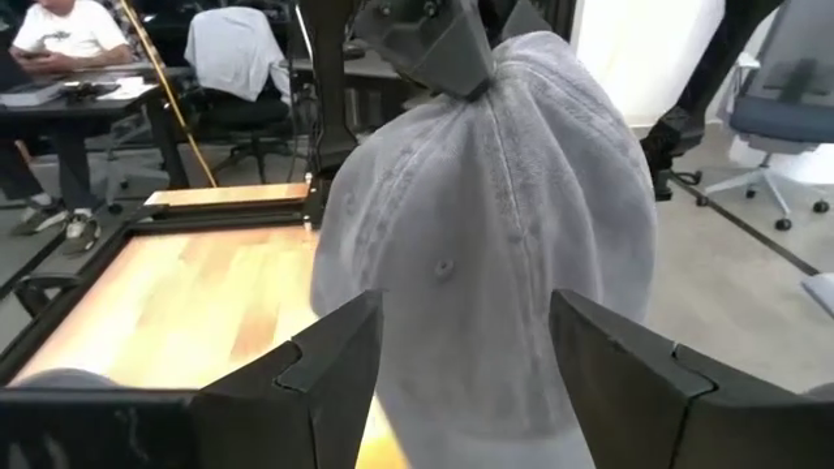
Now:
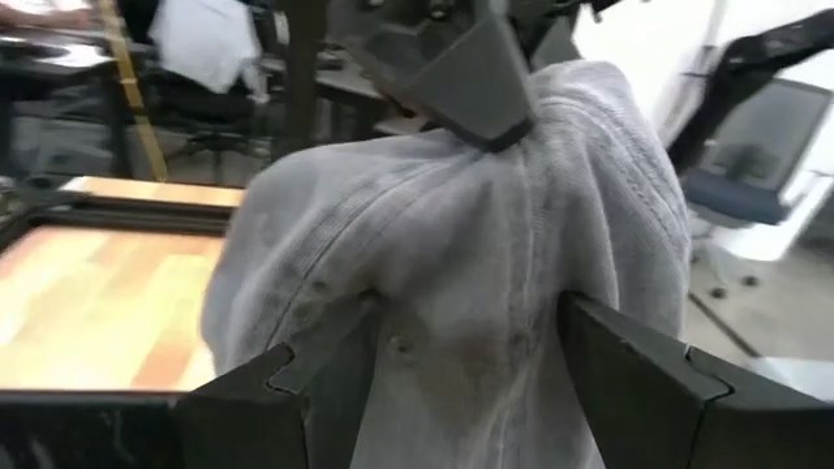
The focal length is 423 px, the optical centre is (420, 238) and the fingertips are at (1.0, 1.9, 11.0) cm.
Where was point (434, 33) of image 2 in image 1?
[429, 27]
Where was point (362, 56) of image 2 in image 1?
[382, 50]
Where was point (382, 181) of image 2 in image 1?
[413, 146]
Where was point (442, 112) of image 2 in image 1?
[436, 82]
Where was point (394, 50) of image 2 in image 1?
[403, 43]
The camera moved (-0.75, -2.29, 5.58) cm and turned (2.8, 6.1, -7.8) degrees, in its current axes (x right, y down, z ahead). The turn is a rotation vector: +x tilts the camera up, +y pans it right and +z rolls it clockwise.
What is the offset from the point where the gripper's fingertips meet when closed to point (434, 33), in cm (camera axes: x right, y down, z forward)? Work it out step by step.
In image 1: (429, 27)
Lens distortion: small
Corrected for the turn = (429, 27) rotated by (-2.8, -6.1, 7.8) degrees = (411, 52)
Shift in x = 411 − 434 = -23 px
Pixels from centre = 411 − 420 = -9 px
Depth = (focal length × move right − pixels from centre × move ahead) / shift = (423 × (-0.75) − (-9) × 5.58) / (-23) = (-317.25 − (-50.22)) / (-23) = -267.03 / (-23) = 11.6 cm
Right of the camera = (x − centre x) × depth / focal length = (434 − 420) × 11.6 / 423 = 0.4 cm
Down from the camera = (y − centre y) × depth / focal length = (33 − 238) × 11.6 / 423 = -5.6 cm
Offset = (right, down, depth) − fingertips = (0.4, -5.6, 11.6) − (1.0, 1.9, 11.0) = (-0.6, -7.5, 0.6) cm
Between the fingers? no
